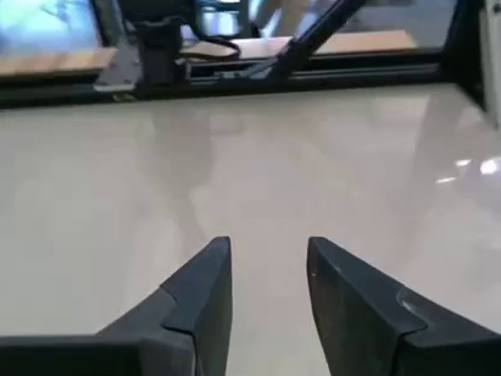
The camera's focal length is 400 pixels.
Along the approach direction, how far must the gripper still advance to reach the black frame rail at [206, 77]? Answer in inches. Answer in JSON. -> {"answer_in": 16.2}
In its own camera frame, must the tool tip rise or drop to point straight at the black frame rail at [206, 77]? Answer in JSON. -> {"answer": "up"}
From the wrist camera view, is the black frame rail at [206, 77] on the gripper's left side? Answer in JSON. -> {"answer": true}
